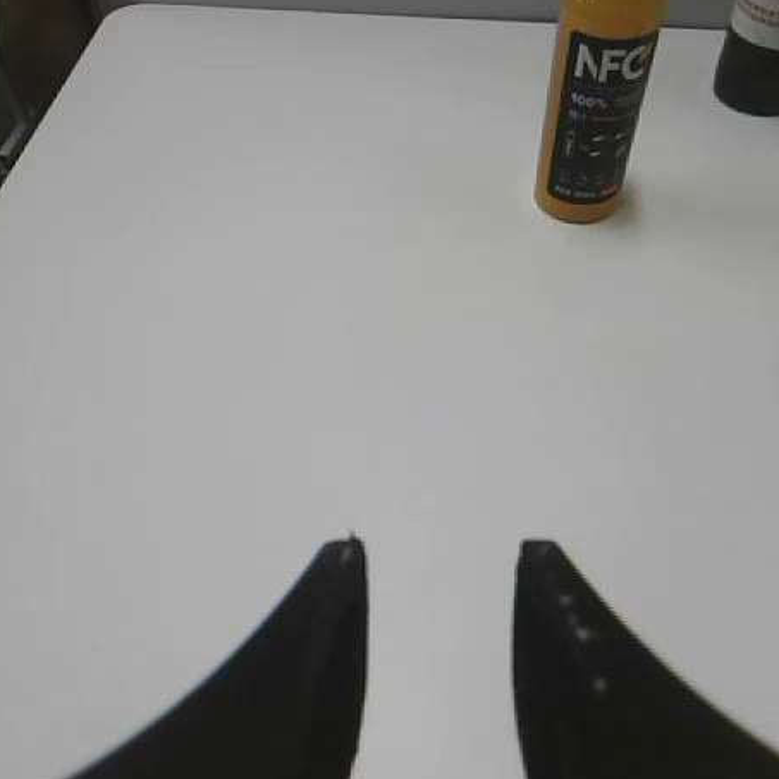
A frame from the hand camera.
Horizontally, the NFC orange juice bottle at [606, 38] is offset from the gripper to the right.
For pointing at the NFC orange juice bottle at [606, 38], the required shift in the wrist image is up.
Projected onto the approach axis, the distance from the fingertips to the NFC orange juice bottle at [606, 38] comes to 356 millimeters.
